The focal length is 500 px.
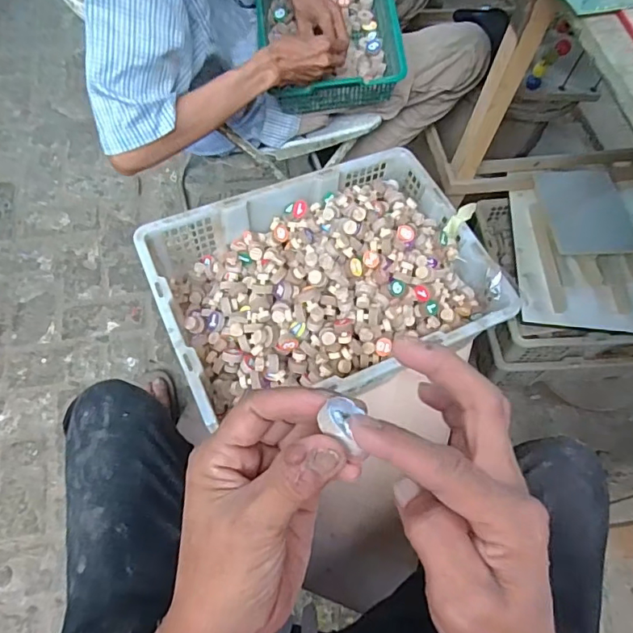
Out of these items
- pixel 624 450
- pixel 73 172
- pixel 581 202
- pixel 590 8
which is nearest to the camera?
pixel 590 8

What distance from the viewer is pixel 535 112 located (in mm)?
1032

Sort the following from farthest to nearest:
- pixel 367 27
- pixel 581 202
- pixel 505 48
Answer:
pixel 581 202
pixel 367 27
pixel 505 48

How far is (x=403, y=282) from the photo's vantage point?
2.387ft

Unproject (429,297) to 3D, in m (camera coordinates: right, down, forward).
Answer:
(0.163, -0.027, 0.721)

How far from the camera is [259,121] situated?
2.927ft

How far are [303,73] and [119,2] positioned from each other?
0.265 meters

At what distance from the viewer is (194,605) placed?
229 millimetres

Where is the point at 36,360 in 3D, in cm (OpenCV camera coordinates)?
(-62.5, 9.8, 111.9)

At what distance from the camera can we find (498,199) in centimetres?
109.2

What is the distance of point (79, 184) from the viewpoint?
133.5 centimetres

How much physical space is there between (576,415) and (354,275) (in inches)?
28.02

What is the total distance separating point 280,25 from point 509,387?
0.878m

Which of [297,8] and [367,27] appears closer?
[297,8]

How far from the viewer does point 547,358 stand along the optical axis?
0.990m

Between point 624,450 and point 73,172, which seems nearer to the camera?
point 624,450

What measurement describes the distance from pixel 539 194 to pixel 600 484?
26.42 inches

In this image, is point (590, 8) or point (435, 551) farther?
point (590, 8)

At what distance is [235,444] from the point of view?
0.805ft

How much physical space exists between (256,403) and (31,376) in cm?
104.9

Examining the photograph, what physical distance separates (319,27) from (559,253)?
59.4 cm

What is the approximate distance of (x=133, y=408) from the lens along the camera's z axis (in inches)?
21.48

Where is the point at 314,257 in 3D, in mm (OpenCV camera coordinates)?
(-3, -85, 726)
